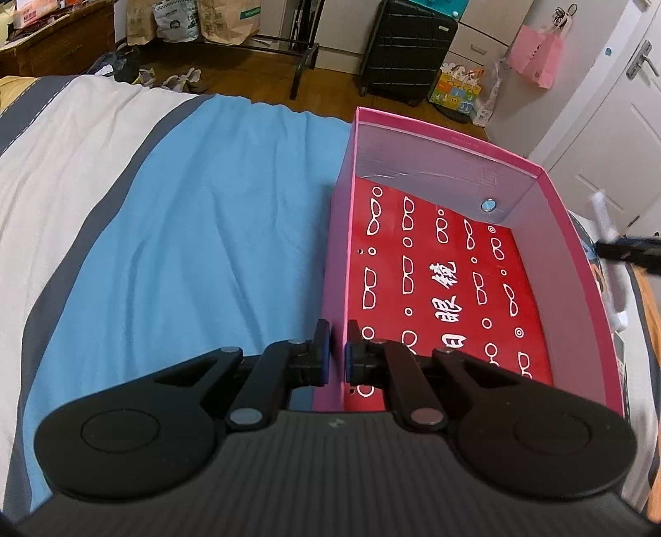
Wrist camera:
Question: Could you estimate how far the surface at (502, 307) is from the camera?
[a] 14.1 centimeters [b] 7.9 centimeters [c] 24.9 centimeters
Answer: c

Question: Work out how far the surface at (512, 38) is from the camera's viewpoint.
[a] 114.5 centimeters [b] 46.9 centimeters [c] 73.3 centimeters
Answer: a

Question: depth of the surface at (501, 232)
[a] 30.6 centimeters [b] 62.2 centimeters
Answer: a

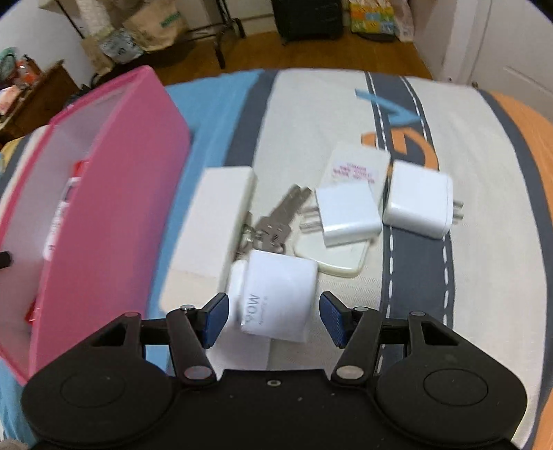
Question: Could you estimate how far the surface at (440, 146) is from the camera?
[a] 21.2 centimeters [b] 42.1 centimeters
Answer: a

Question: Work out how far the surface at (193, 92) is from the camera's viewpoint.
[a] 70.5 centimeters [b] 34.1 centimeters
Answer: b

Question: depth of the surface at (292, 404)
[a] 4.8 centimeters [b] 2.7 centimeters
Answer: a

